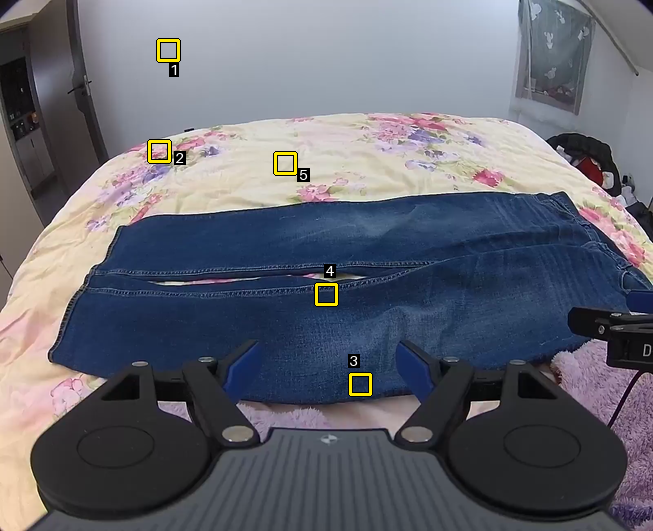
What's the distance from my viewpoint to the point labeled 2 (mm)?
It's about 878mm away.
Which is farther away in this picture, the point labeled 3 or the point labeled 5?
I'd go with the point labeled 5.
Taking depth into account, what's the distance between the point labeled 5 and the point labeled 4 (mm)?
Roughly 440mm.
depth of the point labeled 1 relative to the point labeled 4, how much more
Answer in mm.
About 1103mm further away.
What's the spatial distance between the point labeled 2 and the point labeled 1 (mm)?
Somewhere around 1390mm.
